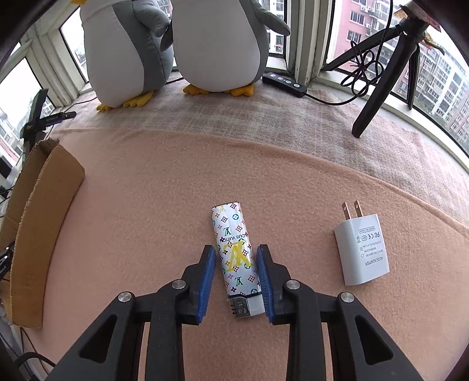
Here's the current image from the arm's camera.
the white charger seen at (360, 241) camera range: 10 centimetres
width of the patterned lighter seen at (235, 250) in scene: 2 centimetres
true distance the patterned lighter seen at (235, 250) to the white charger seen at (360, 241): 9 centimetres
the patterned lighter seen at (235, 250) depth from viewpoint: 12 centimetres
